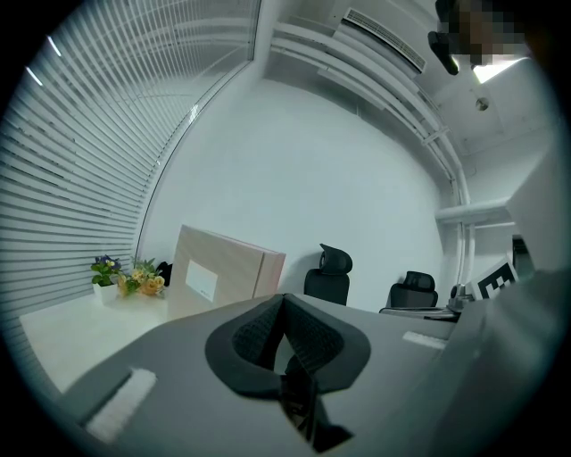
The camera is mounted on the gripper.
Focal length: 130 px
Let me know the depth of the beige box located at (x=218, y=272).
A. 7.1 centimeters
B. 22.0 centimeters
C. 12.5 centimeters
B. 22.0 centimeters
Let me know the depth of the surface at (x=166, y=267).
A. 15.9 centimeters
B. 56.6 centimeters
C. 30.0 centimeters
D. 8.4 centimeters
B. 56.6 centimeters
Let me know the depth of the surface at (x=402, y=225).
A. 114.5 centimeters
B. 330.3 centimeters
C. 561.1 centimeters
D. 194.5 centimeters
A. 114.5 centimeters
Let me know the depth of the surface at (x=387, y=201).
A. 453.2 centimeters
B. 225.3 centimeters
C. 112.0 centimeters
C. 112.0 centimeters
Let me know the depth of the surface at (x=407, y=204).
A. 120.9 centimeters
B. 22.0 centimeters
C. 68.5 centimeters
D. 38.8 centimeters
A. 120.9 centimeters
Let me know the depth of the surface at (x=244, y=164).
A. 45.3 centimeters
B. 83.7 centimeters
B. 83.7 centimeters
